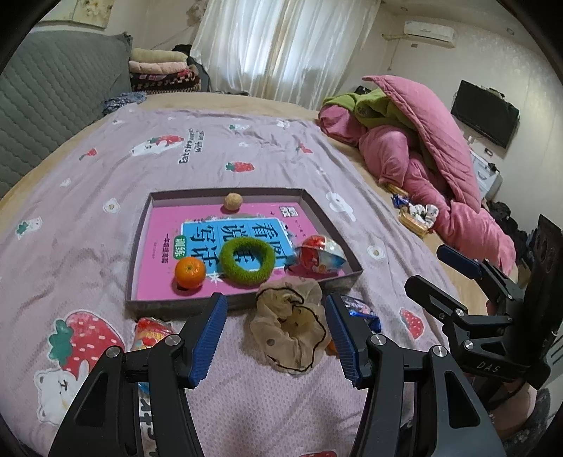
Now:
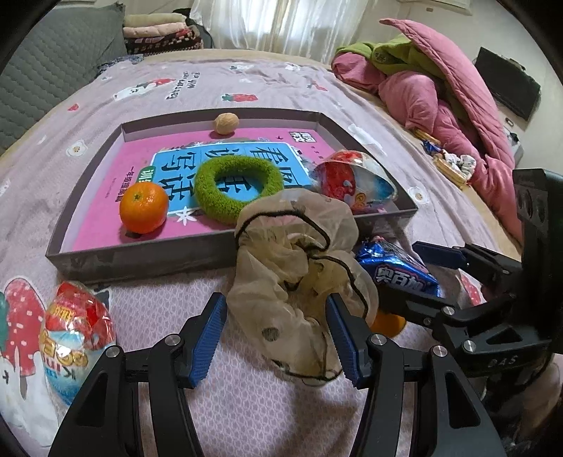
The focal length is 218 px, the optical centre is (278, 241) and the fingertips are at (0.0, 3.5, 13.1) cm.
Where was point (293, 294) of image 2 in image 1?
[283, 324]
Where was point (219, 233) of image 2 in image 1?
[243, 293]
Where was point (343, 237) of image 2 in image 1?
[312, 297]
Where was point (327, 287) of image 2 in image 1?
[304, 321]
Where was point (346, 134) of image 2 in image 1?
[320, 211]
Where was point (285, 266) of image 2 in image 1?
[280, 311]
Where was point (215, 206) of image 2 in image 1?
[236, 275]
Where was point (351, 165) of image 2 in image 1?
[316, 249]
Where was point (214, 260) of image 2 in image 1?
[237, 306]
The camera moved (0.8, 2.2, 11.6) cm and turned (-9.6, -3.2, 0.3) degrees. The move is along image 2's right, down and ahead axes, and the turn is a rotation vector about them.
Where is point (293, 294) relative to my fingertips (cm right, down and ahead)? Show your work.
Same point in image 1: (283, 324)
Lens distortion: too large to triangulate
Estimated depth ≈ 11.4 cm
Right of the camera = (x - centre x) × depth / focal length = (293 - 278) × 11.4 / 218 = 0.8 cm
Down from the camera = (y - centre y) × depth / focal length = (294 - 241) × 11.4 / 218 = 2.8 cm
Offset = (right, down, depth) - fingertips = (0.8, 2.8, 11.4) - (0.0, 3.5, 13.1) = (0.8, -0.7, -1.7) cm
Is that point where the fingertips would close? maybe
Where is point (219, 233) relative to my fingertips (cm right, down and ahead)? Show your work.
Same point in image 1: (243, 293)
Lens distortion: small
With the camera's turn undone = (243, 293) rotated by (9.6, 3.2, -0.3) degrees = (256, 255)
Shift in x = 256 - 219 = 37 px
Pixels from centre = 256 - 278 = -22 px
Depth = (focal length × move right - pixels from centre × move ahead) / shift = (218 × 0.8 - (-22) × 11.6) / 37 = (174.4 - (-255.2)) / 37 = 429.6 / 37 = 11.6 cm
Right of the camera = (x - centre x) × depth / focal length = (219 - 278) × 11.6 / 218 = -3.1 cm
Down from the camera = (y - centre y) × depth / focal length = (233 - 241) × 11.6 / 218 = -0.4 cm
Offset = (right, down, depth) - fingertips = (-3.1, -0.4, 11.6) - (0.0, 3.5, 13.1) = (-3.1, -3.9, -1.5) cm
Is that point where the fingertips would close? no
